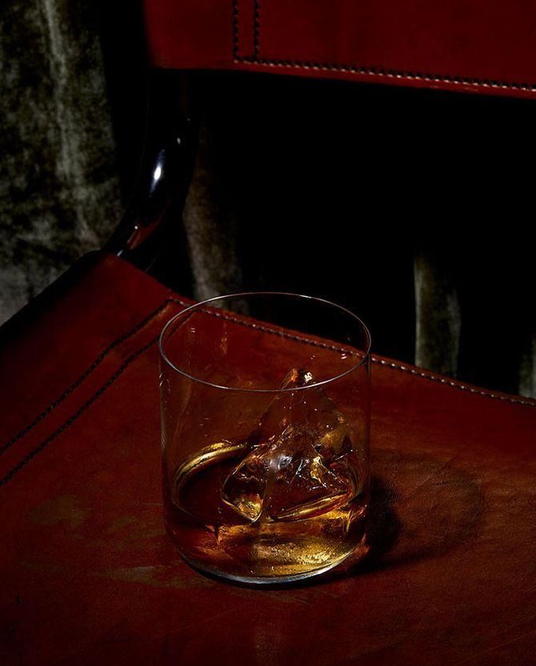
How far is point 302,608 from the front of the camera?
0.52 metres

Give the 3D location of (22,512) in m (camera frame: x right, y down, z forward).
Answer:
(-0.16, 0.11, 0.60)

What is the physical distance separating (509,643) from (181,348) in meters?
0.27

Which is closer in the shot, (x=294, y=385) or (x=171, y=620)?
(x=171, y=620)

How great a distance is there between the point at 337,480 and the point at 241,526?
67mm

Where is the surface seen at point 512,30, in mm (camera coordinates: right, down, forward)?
(197, -245, 767)

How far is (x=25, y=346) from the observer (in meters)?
0.73

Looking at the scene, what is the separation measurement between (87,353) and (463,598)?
352 mm

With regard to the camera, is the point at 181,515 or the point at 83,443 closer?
the point at 181,515

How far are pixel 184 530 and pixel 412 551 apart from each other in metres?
0.14

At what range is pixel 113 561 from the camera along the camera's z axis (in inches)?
22.0

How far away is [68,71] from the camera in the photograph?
3.58 ft

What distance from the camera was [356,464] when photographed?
57 centimetres

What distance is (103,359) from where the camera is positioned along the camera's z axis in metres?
0.74

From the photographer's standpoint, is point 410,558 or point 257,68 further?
point 257,68

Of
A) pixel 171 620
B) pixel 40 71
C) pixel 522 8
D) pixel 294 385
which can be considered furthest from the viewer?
pixel 40 71

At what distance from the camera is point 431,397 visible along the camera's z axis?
72 centimetres

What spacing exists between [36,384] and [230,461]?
0.18 m

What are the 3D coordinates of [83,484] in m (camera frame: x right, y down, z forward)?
(-0.12, 0.10, 0.62)

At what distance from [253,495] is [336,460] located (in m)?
0.06

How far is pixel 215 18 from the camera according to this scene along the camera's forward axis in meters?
0.84

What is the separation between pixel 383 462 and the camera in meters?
0.65

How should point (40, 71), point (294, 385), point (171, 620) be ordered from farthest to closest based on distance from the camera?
point (40, 71) > point (294, 385) > point (171, 620)
